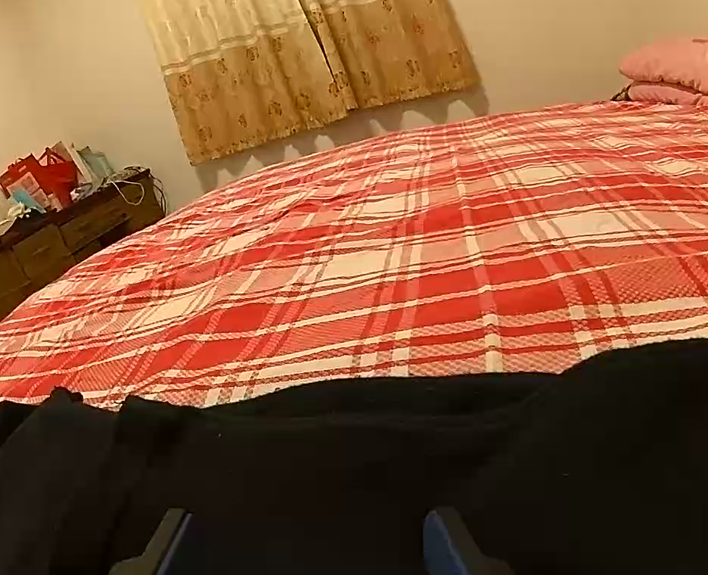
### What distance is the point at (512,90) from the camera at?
~6.5 ft

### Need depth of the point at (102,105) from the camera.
~7.6 ft

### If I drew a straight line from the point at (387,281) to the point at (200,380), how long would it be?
~0.4 ft

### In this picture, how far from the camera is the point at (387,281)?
~0.9 ft

